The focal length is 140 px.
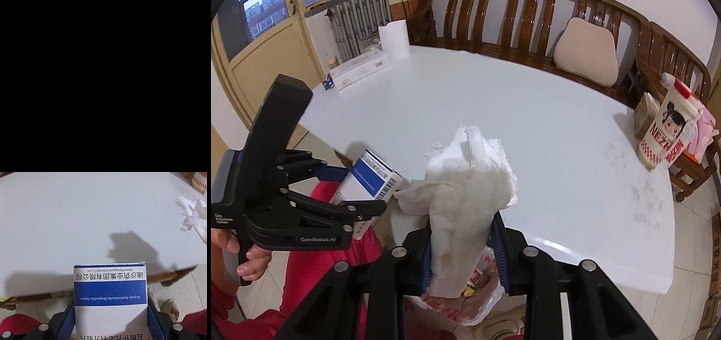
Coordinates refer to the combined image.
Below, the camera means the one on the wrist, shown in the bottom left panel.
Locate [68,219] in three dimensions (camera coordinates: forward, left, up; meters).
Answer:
(0.241, 0.066, 0.069)

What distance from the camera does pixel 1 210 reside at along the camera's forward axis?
0.845 feet

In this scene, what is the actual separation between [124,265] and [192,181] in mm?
464

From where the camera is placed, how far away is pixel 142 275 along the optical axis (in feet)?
0.342

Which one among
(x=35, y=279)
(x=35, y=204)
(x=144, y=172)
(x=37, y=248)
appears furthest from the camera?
(x=144, y=172)

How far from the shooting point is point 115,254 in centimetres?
21.2

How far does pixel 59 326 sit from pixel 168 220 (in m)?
0.276

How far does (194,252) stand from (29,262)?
0.305 meters

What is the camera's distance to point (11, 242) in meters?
0.216

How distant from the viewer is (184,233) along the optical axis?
0.244 metres

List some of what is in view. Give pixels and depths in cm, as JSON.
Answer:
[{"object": "medicine box", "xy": [110, 308], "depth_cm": 9.9}]

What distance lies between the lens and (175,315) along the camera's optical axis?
1.787ft

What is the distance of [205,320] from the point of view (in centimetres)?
30.0

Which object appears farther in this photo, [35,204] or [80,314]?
[35,204]

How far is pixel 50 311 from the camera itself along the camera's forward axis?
62.0cm

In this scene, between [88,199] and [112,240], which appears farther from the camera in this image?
[88,199]

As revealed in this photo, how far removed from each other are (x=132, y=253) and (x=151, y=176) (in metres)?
0.297

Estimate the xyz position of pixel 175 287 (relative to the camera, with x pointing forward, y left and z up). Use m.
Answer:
(0.712, -0.437, -0.182)
